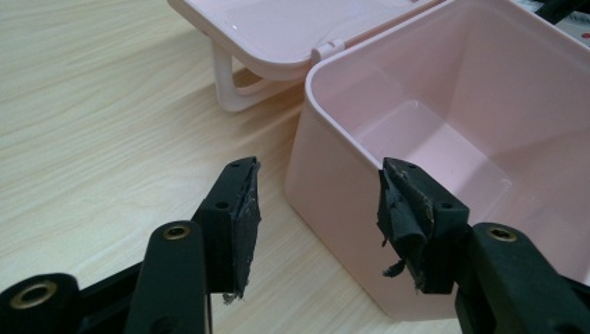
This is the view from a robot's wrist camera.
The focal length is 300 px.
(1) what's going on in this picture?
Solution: a black two-fingered gripper is reaching toward an empty pink plastic box with its lid flipped open on a pale wooden table.
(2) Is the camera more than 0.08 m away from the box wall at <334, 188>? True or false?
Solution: True
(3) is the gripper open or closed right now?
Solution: it's open
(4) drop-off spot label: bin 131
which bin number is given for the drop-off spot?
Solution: the drop-off spot is bin 131.
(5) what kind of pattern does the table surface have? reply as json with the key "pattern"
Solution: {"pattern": "light wood grain"}
